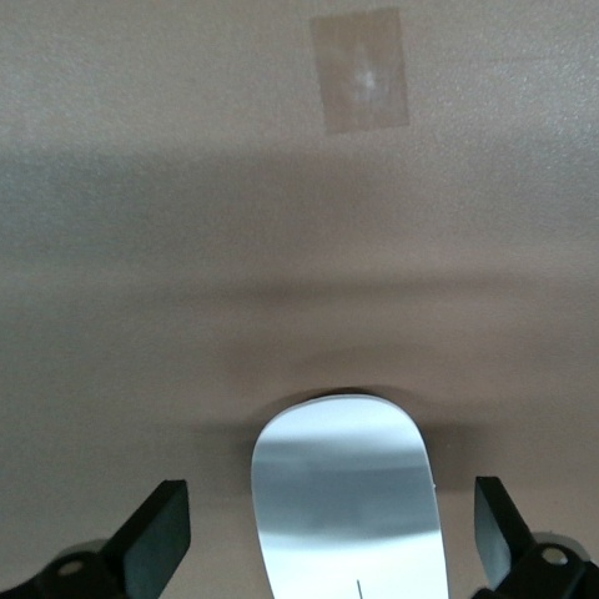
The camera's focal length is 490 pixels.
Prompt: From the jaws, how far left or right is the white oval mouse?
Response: 0.003m right

